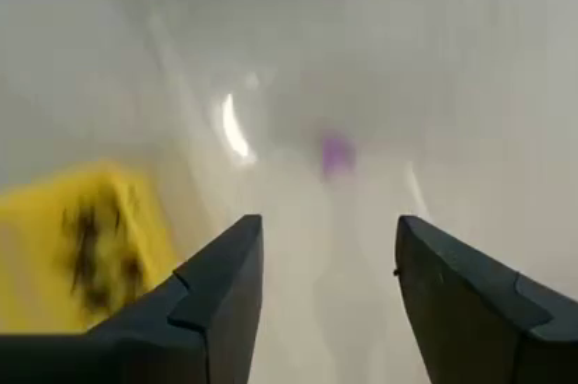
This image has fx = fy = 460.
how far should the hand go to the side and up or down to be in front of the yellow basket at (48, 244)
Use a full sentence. For a straight-on approach to the yellow basket, shift the end effector 16.1 centimeters left and 8.6 centimeters down.
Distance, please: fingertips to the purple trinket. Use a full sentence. The straight-line distance between the gripper tips and the purple trinket is 15.1 centimeters.
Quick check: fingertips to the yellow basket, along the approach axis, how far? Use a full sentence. Depth-wise, along the approach, the yellow basket lies in front of the fingers by 14.3 centimeters.
